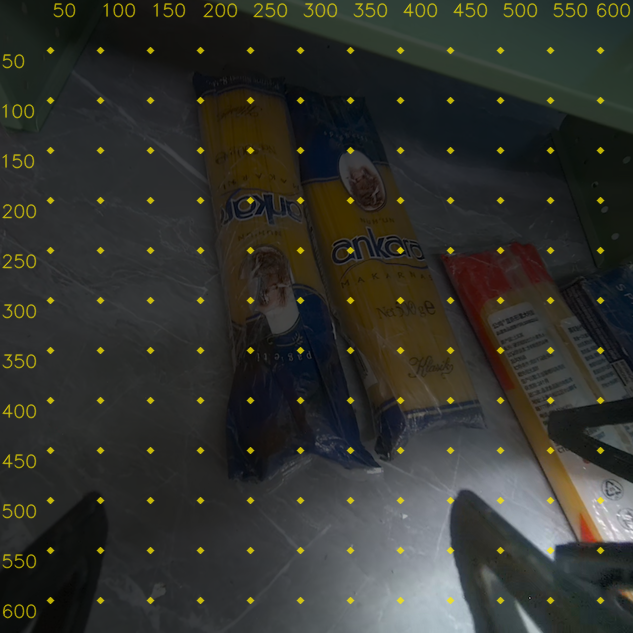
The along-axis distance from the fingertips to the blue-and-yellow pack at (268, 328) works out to 11.2 centimeters.
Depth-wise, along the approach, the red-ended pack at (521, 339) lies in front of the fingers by 14.6 centimeters.
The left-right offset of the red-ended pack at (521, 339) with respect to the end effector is 16.8 centimeters to the right.
